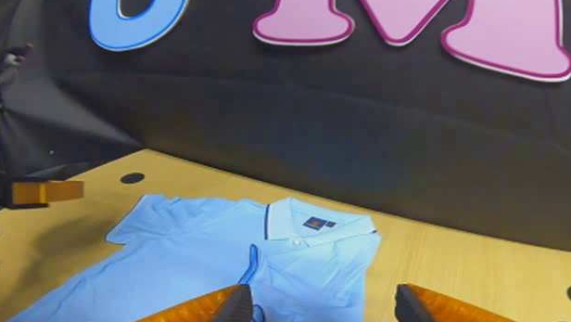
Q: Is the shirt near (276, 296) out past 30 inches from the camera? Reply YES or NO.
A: NO
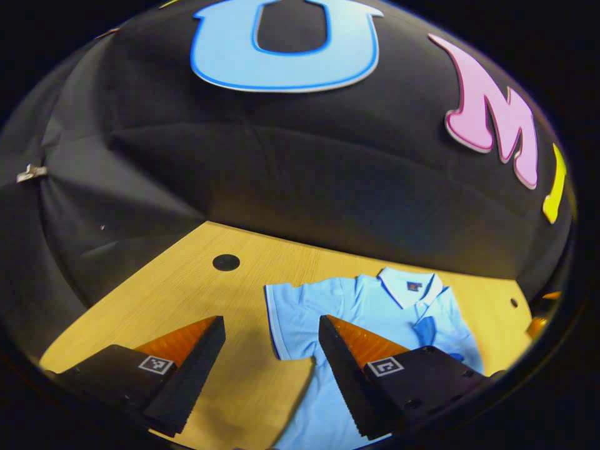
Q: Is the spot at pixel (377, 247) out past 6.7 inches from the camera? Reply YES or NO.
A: YES
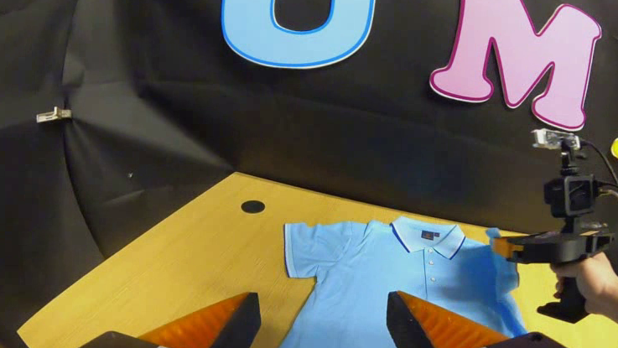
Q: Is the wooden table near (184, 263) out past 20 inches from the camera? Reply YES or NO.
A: NO
